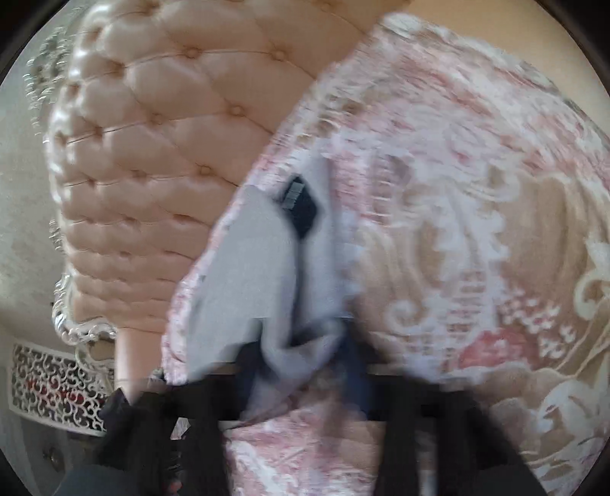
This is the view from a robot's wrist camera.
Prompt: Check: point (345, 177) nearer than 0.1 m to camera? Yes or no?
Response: no

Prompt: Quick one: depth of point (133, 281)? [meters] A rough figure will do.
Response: 0.63

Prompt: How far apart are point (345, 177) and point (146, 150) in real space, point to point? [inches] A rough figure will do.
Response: 16

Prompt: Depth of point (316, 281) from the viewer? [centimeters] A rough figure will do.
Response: 14

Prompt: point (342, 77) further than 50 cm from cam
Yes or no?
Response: no

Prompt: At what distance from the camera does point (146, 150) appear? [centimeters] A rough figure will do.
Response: 35

